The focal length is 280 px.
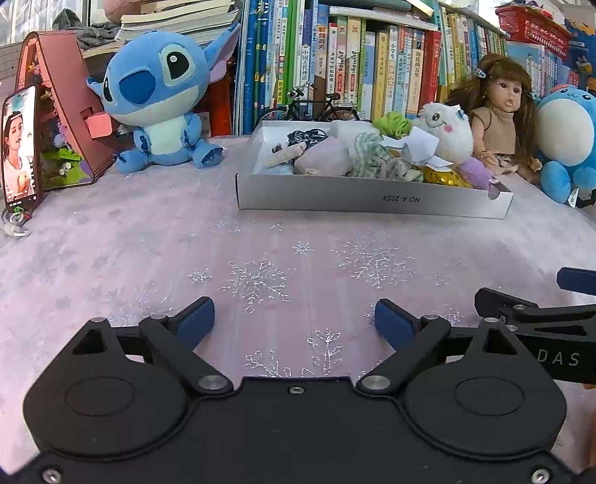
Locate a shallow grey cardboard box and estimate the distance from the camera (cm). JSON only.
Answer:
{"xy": [373, 197], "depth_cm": 24.2}

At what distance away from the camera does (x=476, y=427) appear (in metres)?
0.037

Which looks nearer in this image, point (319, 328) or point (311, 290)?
point (319, 328)

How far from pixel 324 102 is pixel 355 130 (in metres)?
0.098

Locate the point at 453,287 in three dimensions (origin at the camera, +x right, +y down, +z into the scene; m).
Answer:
(0.115, 0.038, 0.177)

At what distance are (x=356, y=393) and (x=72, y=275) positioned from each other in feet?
0.726

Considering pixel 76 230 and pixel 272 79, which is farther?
pixel 272 79

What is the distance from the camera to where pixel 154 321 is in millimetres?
88

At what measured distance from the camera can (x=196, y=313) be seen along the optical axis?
0.411 ft

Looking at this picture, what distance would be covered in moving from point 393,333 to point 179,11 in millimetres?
478

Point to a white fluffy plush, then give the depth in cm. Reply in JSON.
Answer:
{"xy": [447, 131], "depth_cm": 23.9}

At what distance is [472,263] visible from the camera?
0.196m

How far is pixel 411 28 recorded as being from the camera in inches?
14.67

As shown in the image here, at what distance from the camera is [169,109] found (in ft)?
0.932

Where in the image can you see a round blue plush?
[566, 141]

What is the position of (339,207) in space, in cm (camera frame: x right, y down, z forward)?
(3.9, -2.4, 24.7)

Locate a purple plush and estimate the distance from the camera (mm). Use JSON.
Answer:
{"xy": [479, 172], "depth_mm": 258}

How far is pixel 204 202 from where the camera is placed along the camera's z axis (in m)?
0.256

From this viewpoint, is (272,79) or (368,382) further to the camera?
(272,79)

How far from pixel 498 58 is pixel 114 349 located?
1.896 ft

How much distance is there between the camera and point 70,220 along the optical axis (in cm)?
22.6

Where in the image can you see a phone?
(21, 148)

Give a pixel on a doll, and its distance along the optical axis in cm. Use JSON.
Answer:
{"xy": [499, 111], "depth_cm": 34.9}
